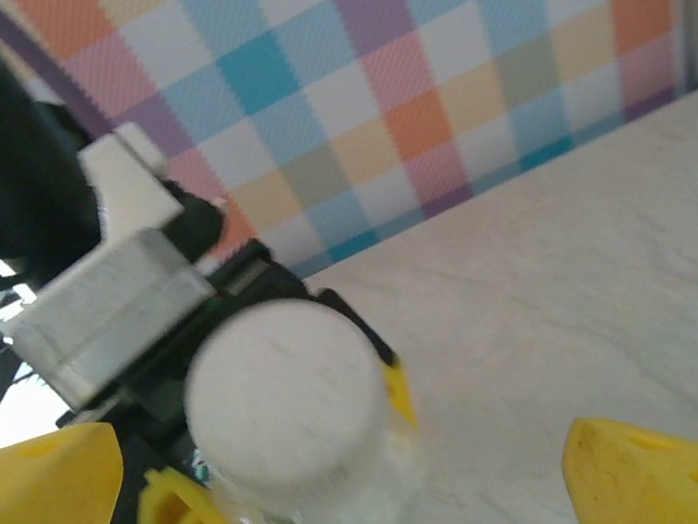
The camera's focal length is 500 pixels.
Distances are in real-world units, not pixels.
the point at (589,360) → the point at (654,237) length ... 182 mm
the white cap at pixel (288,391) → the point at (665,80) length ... 900 mm
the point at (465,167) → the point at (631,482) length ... 770 mm
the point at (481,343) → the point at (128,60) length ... 566 mm
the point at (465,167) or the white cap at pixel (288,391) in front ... The white cap at pixel (288,391)
